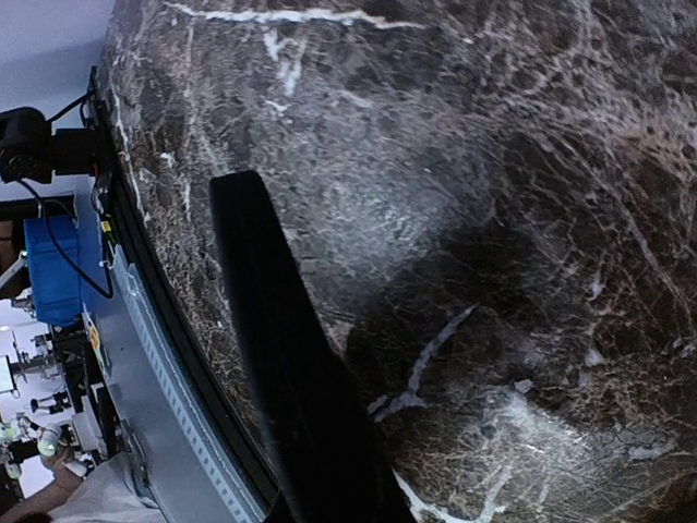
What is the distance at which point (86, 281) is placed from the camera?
0.58 metres

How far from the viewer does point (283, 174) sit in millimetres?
168

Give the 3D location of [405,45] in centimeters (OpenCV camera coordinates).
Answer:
(2.1, -7.7, 11.7)

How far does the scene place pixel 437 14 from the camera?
10.6cm

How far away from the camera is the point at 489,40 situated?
97mm

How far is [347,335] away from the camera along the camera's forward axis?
15.4 cm

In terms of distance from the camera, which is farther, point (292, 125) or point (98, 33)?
point (98, 33)

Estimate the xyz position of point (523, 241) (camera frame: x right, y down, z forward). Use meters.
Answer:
(0.051, -0.006, 0.102)

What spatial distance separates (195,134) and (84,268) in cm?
54.1

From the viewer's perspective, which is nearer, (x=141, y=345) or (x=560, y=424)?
(x=560, y=424)

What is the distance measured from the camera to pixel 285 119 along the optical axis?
0.531 ft

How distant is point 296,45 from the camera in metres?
0.15

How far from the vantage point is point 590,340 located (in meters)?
0.09

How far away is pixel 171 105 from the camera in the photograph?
9.67 inches

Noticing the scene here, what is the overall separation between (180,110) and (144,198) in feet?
0.34

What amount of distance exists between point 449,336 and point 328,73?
0.371 feet

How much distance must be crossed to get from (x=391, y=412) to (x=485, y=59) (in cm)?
13.4

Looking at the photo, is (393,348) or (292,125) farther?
(292,125)

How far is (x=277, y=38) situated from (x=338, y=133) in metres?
0.07

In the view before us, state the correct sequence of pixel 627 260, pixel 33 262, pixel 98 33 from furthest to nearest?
pixel 33 262 > pixel 98 33 > pixel 627 260

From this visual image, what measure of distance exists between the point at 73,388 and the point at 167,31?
3.17m

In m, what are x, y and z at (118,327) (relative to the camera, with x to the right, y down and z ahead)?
(-0.305, 0.088, 0.428)

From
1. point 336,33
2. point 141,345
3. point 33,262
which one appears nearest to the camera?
point 336,33
